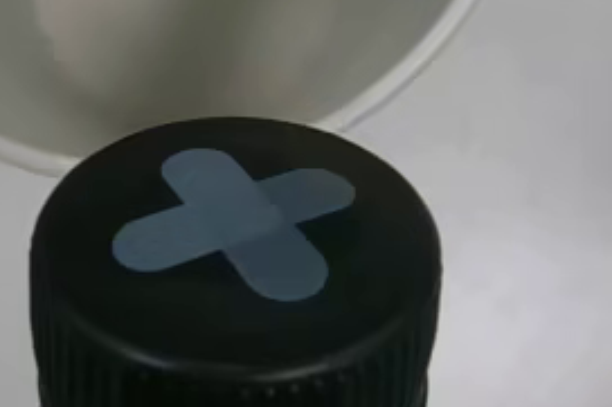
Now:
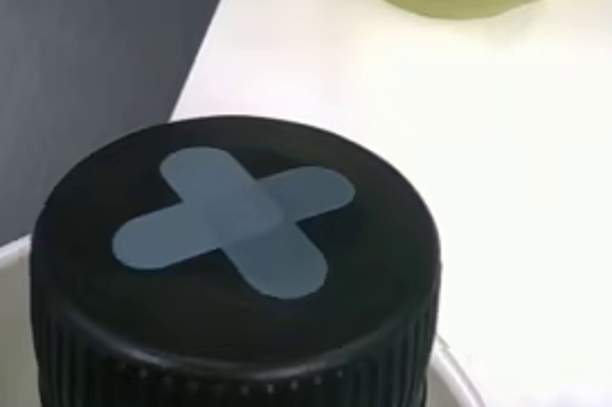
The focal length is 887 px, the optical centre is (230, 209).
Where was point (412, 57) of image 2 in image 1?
out of view
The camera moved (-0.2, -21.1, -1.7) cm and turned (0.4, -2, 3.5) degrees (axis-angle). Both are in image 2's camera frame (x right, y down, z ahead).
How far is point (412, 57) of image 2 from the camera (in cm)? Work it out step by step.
In image 1: out of view, so can't triangulate
Depth by eye ≈ 46.6 cm
